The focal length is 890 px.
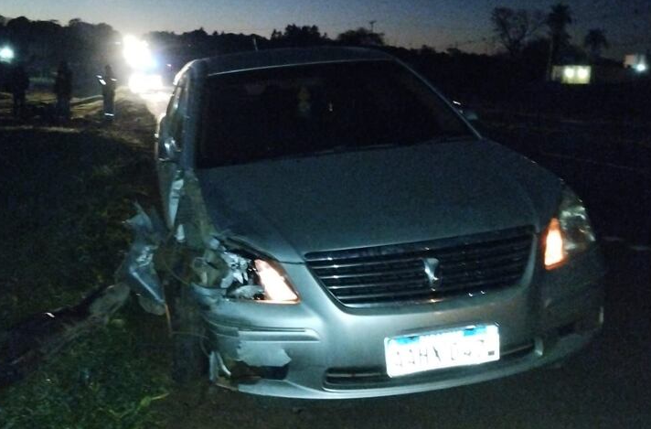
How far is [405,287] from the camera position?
3711mm

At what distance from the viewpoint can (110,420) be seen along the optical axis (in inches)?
158

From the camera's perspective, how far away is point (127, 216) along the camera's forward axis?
8.68 meters

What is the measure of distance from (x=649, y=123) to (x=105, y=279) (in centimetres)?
2177

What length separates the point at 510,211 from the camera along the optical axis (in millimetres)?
3957

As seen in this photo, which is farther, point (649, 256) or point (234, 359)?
point (649, 256)

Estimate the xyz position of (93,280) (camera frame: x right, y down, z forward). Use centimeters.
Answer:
(-168, 48, 643)

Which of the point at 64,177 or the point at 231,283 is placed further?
the point at 64,177

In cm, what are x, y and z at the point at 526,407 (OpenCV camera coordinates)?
(94, 90, 414)

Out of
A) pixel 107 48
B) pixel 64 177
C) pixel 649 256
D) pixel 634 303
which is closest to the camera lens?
pixel 634 303

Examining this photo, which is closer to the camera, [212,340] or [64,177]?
[212,340]

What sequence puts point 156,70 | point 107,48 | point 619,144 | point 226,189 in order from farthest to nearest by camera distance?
point 107,48
point 156,70
point 619,144
point 226,189

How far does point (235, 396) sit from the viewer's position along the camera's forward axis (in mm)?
4414

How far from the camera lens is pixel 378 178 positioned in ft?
14.6

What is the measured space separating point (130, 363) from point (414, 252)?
1791 millimetres

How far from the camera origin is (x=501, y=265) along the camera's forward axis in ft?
12.5

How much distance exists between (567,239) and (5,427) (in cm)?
268

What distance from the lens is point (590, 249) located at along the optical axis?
13.6ft

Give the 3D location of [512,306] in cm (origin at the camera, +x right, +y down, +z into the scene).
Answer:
(79, 39, 375)

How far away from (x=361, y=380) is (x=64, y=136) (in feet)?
47.6

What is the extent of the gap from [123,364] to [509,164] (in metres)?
2.27

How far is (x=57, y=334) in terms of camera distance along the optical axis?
15.4 ft

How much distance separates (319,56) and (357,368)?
9.35ft
